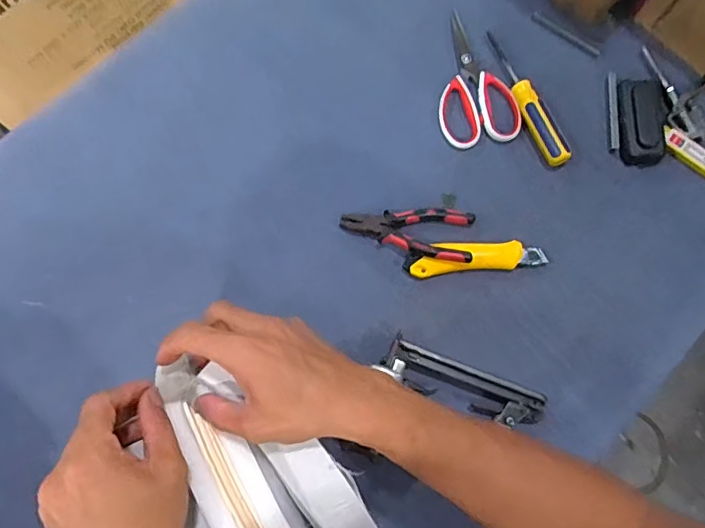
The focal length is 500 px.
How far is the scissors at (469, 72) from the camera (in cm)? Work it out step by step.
Opposite edges: (452, 11), (476, 144)
Real size parallel to the image plane ≈ 17.4 cm
Size in pixels = √((476 − 452)² + (144 − 11)²) = 135 px
Depth = focal length × real size ÷ size in pixels = 500 × 17.4 ÷ 135 = 64.4 cm
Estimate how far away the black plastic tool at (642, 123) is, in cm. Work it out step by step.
Opposite edges: (641, 80), (645, 167)
Real size parallel to the image plane ≈ 10.9 cm
Size in pixels = √((645 − 641)² + (167 − 80)²) = 87 px
Depth = focal length × real size ÷ size in pixels = 500 × 10.9 ÷ 87 = 62.6 cm
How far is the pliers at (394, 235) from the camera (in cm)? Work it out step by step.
Opposite edges: (348, 213), (468, 226)
Real size parallel to the image plane ≈ 14.1 cm
Size in pixels = √((468 − 348)² + (226 − 213)²) = 121 px
Depth = focal length × real size ÷ size in pixels = 500 × 14.1 ÷ 121 = 58.3 cm
